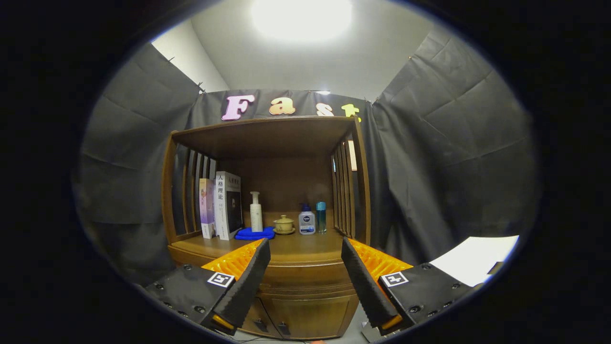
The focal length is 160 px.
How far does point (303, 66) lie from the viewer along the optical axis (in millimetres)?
2013

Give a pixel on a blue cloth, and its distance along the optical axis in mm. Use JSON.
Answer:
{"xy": [256, 234], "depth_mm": 468}

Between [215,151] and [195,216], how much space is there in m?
0.286

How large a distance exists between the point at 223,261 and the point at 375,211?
1.254m

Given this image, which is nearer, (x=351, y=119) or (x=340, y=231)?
(x=351, y=119)

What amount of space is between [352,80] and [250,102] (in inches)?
75.60

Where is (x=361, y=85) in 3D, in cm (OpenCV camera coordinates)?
(93.1, -192.9, 224.5)

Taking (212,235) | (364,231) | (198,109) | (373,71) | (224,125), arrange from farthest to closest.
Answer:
1. (373,71)
2. (198,109)
3. (212,235)
4. (224,125)
5. (364,231)

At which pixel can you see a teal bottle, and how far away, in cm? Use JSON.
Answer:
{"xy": [321, 216], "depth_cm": 55.7}

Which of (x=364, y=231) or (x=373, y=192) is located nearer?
(x=364, y=231)

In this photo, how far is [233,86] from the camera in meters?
2.445

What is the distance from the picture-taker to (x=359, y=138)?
13.47 inches

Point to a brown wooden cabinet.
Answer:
(305, 306)

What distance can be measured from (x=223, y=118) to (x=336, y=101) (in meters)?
1.293

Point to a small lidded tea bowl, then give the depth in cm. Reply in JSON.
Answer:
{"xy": [284, 224], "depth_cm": 53.7}

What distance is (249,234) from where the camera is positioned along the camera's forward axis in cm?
46.4

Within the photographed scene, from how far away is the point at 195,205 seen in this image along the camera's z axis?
436 mm

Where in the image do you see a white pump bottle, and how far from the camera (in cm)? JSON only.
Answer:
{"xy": [257, 212], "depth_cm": 53.2}

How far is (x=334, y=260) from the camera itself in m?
0.304

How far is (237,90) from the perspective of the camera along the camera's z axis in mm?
1367

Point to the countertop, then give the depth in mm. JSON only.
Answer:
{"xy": [305, 244], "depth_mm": 430}

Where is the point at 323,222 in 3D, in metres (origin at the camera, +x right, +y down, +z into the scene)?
(0.051, 0.189, 0.557)

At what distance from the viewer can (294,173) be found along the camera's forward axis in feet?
2.192
